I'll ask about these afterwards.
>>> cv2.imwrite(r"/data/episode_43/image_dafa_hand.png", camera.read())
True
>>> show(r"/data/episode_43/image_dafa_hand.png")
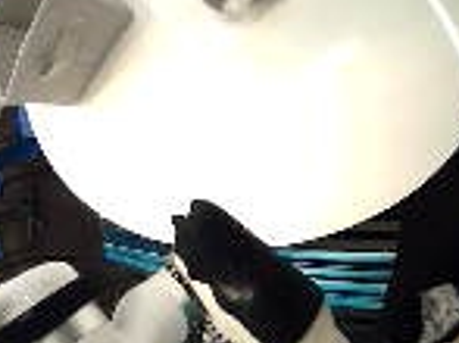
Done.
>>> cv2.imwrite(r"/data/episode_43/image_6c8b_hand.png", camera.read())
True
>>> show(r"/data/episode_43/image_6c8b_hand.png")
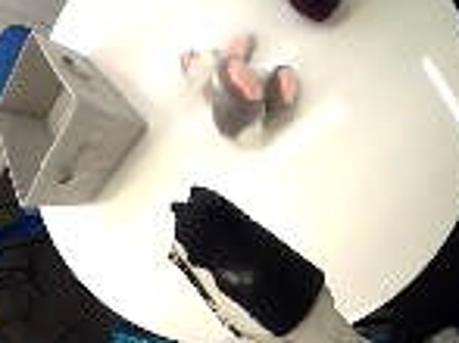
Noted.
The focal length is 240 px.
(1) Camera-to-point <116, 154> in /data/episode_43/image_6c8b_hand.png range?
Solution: 0.390 m
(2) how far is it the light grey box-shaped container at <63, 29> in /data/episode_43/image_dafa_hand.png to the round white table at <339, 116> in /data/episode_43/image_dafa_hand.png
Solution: 0.381 m
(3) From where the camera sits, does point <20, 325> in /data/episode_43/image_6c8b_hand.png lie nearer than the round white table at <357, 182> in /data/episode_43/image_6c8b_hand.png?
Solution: no
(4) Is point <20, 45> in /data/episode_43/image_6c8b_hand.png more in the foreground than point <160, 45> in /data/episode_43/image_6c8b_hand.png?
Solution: no
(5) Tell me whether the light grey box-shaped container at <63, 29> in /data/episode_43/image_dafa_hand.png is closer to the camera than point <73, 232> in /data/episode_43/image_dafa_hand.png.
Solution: yes
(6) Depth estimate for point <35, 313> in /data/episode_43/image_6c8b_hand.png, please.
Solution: 1.662 m
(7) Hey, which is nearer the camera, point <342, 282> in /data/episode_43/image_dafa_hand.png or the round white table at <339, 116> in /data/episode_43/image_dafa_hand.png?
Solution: the round white table at <339, 116> in /data/episode_43/image_dafa_hand.png
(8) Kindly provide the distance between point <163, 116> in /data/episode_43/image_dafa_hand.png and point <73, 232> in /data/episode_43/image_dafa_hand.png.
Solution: 1.968 m
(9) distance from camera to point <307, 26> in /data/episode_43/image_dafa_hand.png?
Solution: 0.261 m
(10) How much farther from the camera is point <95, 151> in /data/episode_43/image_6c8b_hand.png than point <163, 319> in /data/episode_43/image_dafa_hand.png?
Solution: 0.131 m
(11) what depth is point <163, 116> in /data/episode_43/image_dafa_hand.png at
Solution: 0.344 m
